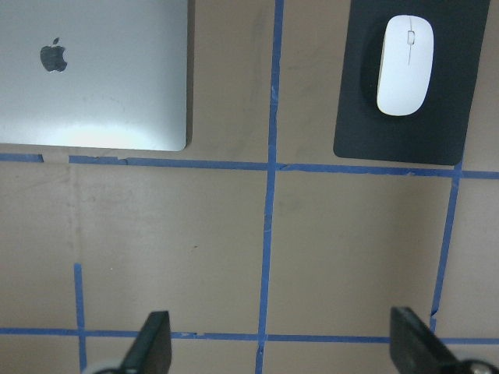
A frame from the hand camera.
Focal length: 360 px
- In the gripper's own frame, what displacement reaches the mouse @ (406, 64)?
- Right: 0.164 m / up: 0.169 m / forward: 0.273 m.
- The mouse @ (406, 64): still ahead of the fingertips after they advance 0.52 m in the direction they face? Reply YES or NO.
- NO.
